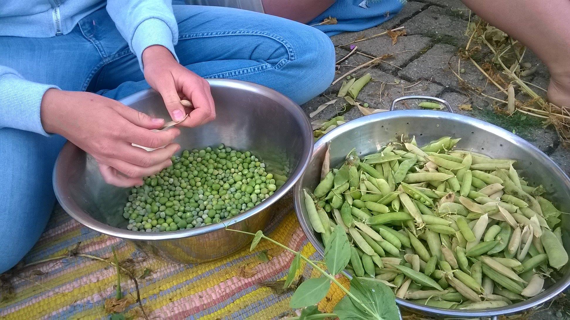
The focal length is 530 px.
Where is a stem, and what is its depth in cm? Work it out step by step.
Pixel: (313, 266)
Opposite edges: (225, 229), (373, 312)
Size in pixels = sqrt((373 - 225)^2 + (312 - 229)^2) = 170 px
True size: about 18.2 cm
Depth = focal length * true size / size in pixels = 530 * 18.2 / 170 = 56.7 cm
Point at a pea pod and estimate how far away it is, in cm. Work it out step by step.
Pixel: (419, 277)
Opposite edges: (394, 266), (443, 289)
Size in pixels = sqrt((443 - 394)^2 + (289 - 266)^2) = 54 px
True size: about 7.3 cm
Depth = focal length * true size / size in pixels = 530 * 7.3 / 54 = 71.6 cm
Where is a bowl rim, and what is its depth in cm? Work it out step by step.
Pixel: (210, 227)
Opposite edges: (68, 213), (310, 131)
Size in pixels = sqrt((310 - 68)^2 + (213 - 131)^2) = 256 px
True size: about 35.3 cm
Depth = focal length * true size / size in pixels = 530 * 35.3 / 256 = 73.1 cm
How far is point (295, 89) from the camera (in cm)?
104.4
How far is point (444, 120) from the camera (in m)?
0.889
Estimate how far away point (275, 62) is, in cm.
100.1
